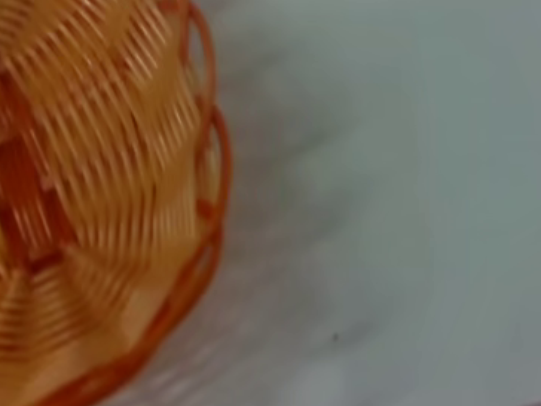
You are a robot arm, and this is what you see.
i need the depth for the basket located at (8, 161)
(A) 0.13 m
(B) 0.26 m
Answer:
(B) 0.26 m
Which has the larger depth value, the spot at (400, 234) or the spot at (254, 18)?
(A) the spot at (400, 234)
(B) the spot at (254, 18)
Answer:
(B) the spot at (254, 18)
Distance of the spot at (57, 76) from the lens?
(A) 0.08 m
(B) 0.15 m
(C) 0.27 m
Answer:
(C) 0.27 m
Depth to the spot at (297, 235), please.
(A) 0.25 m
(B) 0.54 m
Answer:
(A) 0.25 m
